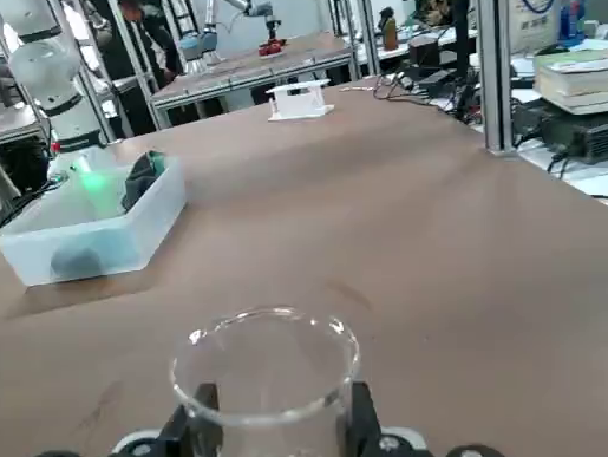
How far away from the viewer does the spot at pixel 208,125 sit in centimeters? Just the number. 179.9
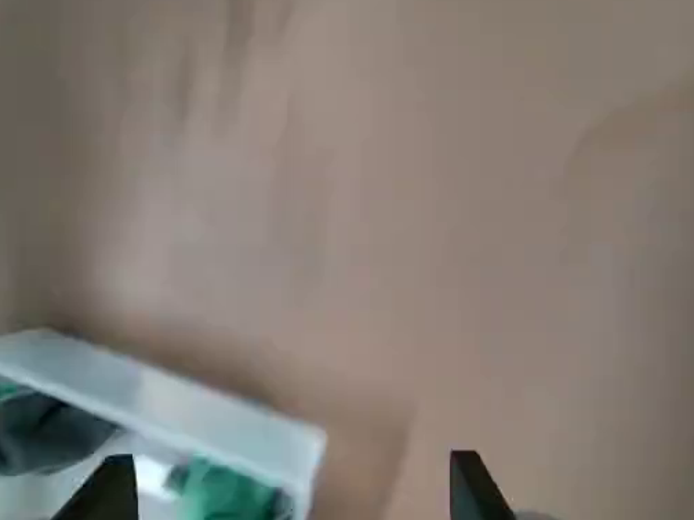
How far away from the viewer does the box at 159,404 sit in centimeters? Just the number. 44.1
